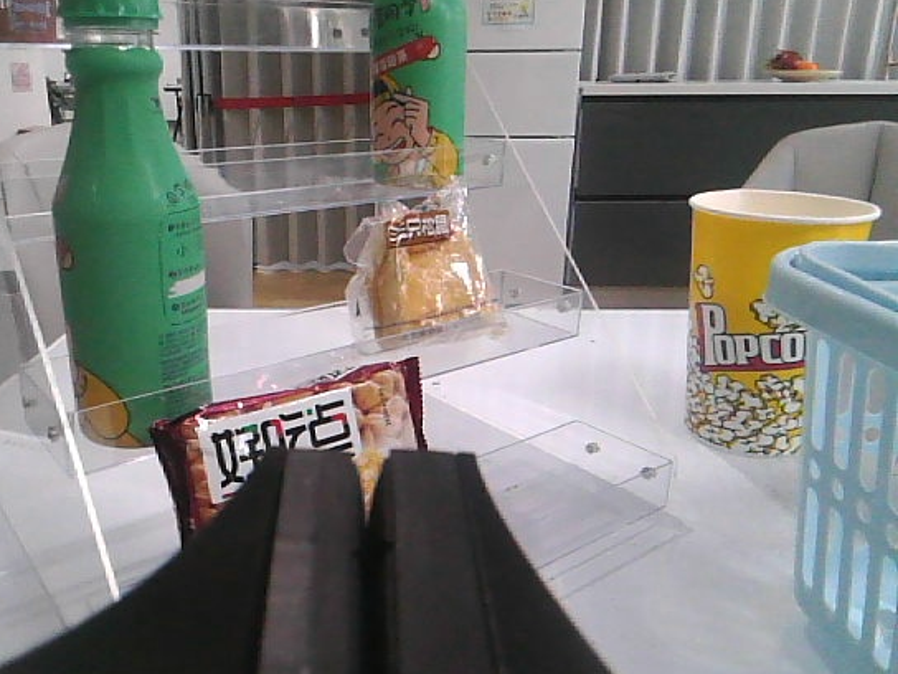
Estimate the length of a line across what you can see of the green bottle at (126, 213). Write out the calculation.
Actual size ≈ 6.2 cm
Edges: (55, 221), (198, 206)
Size in pixels = √((198 - 55)² + (221 - 206)²) = 144 px
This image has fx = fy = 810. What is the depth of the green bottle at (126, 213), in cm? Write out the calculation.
Depth = focal length × actual size / size in pixels = 810 × 6.2 / 144 = 34.9 cm
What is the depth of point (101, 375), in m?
0.374
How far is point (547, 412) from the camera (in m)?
0.670
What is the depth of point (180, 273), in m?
0.371
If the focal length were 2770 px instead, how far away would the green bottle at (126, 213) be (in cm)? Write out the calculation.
Depth = focal length × actual size / size in pixels = 2770 × 6.2 / 144 = 119.3 cm
